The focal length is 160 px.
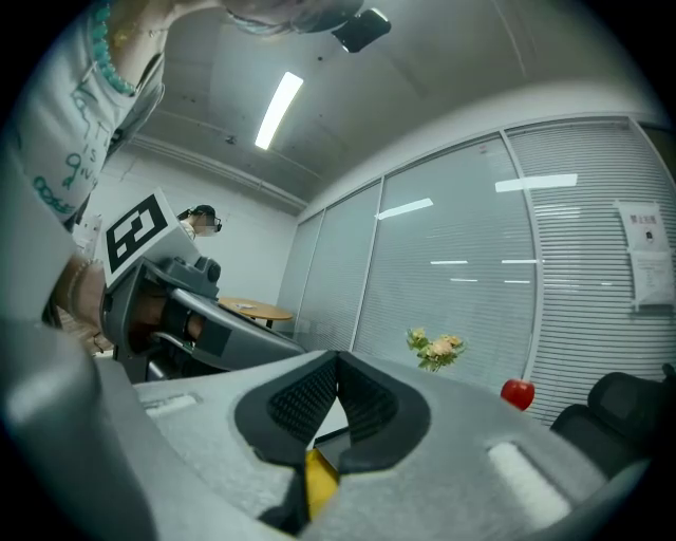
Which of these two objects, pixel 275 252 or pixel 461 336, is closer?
pixel 461 336

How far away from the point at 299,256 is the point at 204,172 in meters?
2.828

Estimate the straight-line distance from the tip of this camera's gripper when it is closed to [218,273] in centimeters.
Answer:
14.1

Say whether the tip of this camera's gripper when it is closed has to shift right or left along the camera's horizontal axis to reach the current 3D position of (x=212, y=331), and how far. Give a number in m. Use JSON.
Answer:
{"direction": "left", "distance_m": 0.071}

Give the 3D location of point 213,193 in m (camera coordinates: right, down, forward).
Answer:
(-2.552, -1.605, 2.575)

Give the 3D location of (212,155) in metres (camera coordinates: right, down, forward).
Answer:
(-2.507, -2.319, 2.255)

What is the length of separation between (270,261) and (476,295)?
319.5 centimetres

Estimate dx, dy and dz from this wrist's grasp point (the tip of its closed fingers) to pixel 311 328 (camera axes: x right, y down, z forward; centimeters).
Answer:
(-32.4, 60.0, 170.3)

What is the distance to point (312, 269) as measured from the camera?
2189 millimetres

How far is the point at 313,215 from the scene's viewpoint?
272.9cm

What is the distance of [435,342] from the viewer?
19.49 inches

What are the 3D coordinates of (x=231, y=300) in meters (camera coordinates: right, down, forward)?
(-1.403, 0.367, 1.850)

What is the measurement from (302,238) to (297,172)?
156.2 centimetres

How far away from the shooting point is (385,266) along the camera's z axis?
1.209 m

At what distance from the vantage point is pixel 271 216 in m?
3.172

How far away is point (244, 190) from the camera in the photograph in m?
2.900

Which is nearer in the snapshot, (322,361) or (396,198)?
(322,361)

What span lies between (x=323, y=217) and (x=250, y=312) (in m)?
1.663

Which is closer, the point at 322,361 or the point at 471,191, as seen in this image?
the point at 322,361

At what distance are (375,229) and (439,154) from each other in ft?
2.795

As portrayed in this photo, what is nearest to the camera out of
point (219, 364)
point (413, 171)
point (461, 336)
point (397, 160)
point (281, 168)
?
point (219, 364)

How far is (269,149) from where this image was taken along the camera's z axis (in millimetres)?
1909

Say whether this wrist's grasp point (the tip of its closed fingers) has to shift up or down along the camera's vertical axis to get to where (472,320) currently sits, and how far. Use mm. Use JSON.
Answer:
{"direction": "down", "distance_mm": 187}

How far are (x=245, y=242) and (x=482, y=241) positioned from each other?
342.8 centimetres

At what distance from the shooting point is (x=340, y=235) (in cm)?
184.9

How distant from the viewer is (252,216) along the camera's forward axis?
2.975 metres

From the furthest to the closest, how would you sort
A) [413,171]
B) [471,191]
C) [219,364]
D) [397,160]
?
[397,160], [413,171], [471,191], [219,364]
